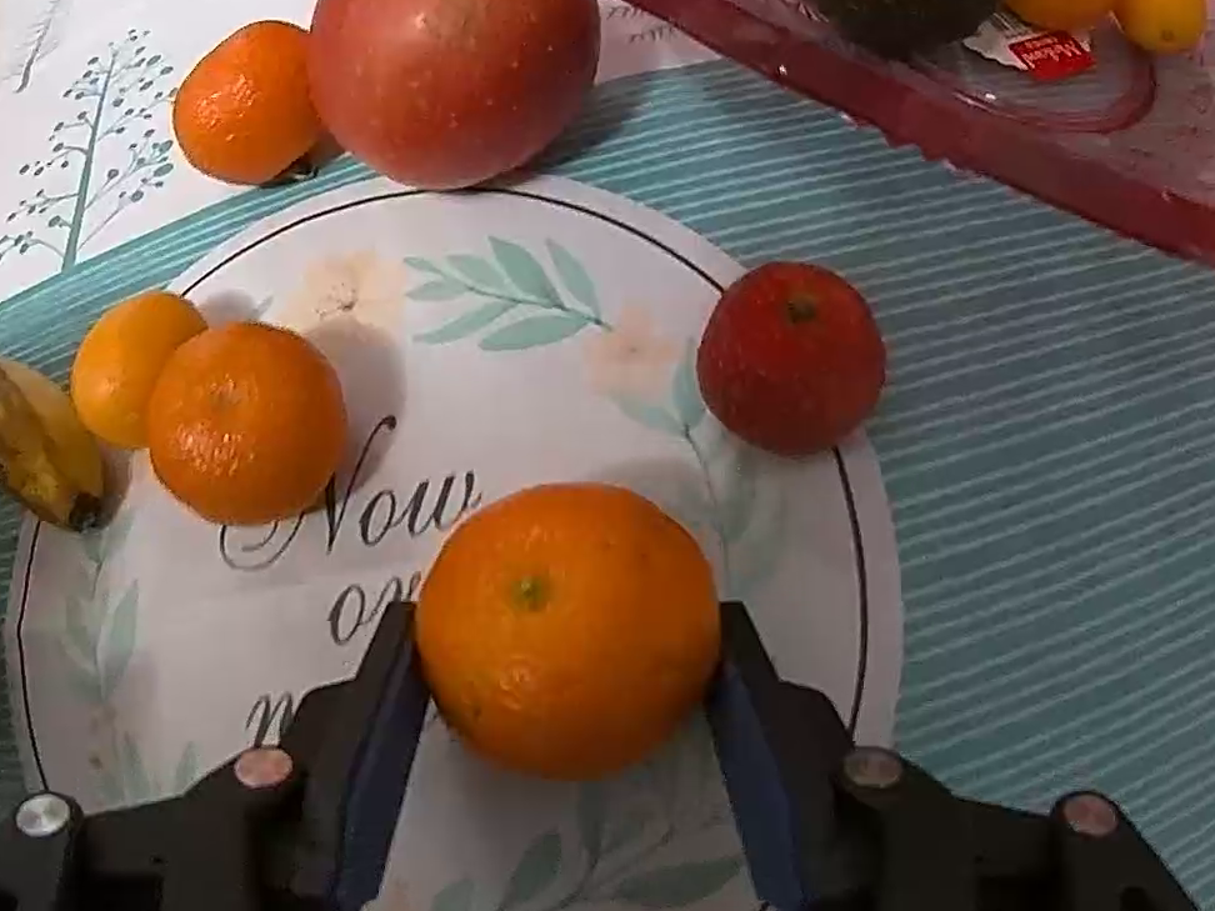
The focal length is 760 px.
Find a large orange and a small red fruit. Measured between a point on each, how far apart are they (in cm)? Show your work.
Large orange: at (568, 629), depth ≈ 9.6 cm
Small red fruit: at (791, 375), depth ≈ 11.9 cm
Difference across the image ≈ 5.0 cm
Depth difference = 11.9 − 9.6 = 2.3 cm
Straight-line distance = √(difference across the image² + depth difference²) = √(5.0² + 2.3²) = 5.5 cm
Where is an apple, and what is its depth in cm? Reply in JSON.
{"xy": [453, 50], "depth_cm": 13.3}
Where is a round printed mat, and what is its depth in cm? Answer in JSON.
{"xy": [561, 260], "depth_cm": 16.4}
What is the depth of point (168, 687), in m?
0.140
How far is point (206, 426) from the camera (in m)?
0.126
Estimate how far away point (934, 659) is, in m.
0.119
